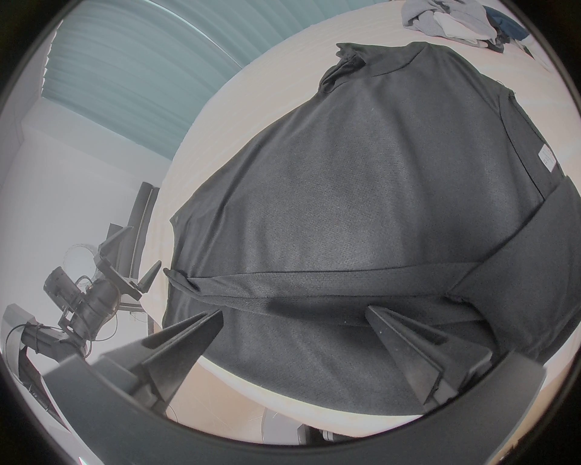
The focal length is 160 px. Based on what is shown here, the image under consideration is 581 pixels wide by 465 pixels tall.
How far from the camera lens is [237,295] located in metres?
0.16

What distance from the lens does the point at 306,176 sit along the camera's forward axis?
149mm

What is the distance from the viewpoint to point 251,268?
0.16m

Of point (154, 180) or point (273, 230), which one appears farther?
point (154, 180)

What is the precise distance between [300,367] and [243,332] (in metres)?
0.07

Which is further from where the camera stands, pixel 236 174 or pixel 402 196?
pixel 236 174

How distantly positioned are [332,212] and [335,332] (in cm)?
9.1

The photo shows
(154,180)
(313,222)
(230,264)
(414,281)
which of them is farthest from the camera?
(154,180)

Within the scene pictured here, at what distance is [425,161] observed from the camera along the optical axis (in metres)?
0.09

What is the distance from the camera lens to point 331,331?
0.327 ft

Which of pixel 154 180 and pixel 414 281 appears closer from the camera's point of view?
pixel 414 281

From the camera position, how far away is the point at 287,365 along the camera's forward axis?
0.11 m

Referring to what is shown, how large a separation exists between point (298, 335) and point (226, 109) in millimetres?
678

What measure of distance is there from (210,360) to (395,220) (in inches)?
10.49

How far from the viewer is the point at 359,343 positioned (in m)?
0.09

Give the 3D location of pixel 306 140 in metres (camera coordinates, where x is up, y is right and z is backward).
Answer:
(0.104, 0.018, -0.163)

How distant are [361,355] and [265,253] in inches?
4.66

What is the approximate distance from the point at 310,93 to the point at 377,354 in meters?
0.32

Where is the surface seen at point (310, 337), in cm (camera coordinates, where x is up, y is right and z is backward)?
(-8.1, 1.5, -10.6)

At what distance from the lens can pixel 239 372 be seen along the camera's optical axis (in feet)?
0.43

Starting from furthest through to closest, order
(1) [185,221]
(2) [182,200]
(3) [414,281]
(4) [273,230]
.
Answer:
(2) [182,200] > (1) [185,221] > (4) [273,230] > (3) [414,281]

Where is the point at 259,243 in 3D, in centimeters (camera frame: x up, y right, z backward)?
(-1.1, -3.2, -16.1)

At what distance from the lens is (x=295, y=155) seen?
6.53 inches
